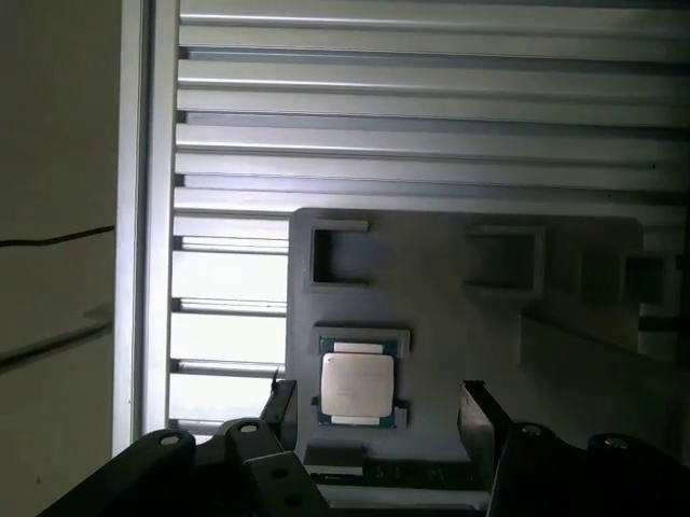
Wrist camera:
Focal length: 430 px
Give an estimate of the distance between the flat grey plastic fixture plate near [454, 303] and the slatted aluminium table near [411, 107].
Roughly 124 millimeters.
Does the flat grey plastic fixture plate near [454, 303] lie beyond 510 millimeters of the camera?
No.
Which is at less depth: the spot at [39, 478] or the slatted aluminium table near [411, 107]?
The slatted aluminium table near [411, 107].
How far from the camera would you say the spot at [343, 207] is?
Roughly 267 millimeters.
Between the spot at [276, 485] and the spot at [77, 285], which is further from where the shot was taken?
The spot at [77, 285].
